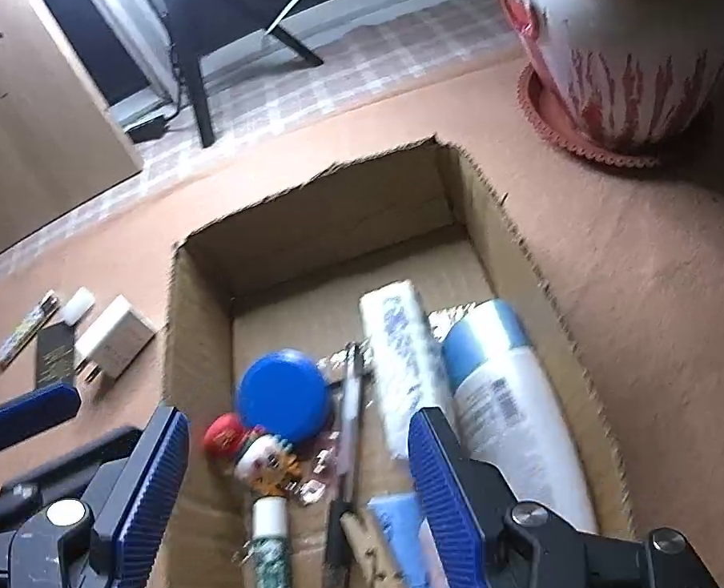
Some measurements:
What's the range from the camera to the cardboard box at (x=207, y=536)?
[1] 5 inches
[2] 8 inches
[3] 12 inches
[2]

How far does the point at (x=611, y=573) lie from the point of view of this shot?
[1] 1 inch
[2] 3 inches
[2]

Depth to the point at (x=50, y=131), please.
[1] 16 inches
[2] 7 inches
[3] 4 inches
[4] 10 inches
[1]

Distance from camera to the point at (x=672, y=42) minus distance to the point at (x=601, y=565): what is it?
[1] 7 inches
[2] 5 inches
[2]

